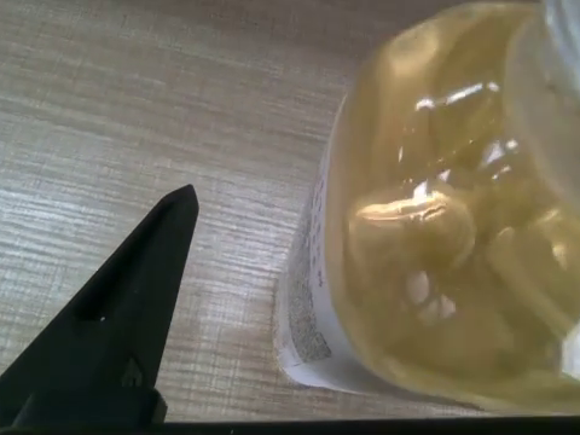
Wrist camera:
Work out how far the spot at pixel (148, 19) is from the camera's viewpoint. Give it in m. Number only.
0.209
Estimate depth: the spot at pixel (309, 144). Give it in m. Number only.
0.199
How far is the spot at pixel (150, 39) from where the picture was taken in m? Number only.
0.206
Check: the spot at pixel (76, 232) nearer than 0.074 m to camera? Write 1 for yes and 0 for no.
0
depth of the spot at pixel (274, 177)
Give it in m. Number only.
0.191
